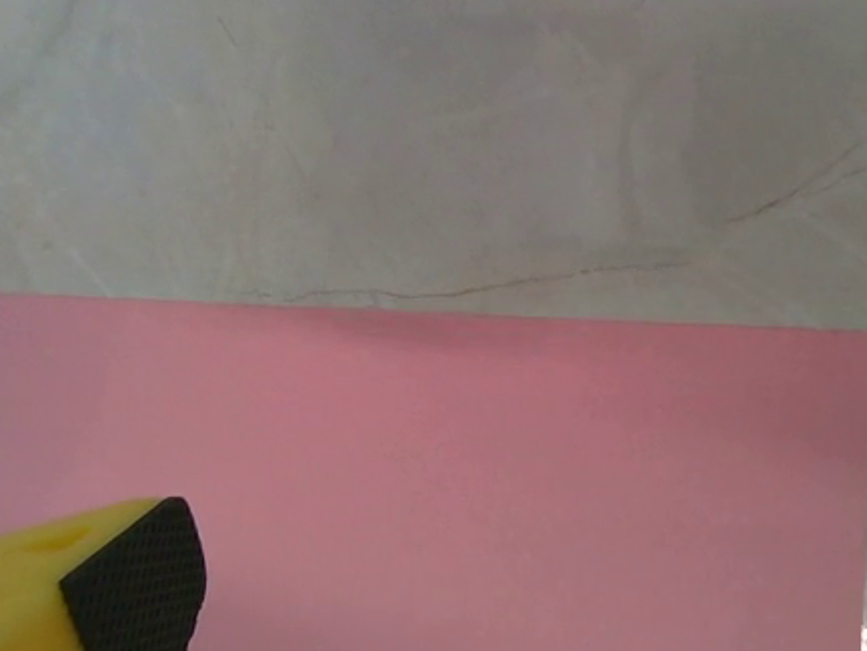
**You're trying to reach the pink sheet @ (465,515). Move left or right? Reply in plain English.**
Easy: left.

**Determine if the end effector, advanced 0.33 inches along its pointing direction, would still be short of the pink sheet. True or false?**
True.

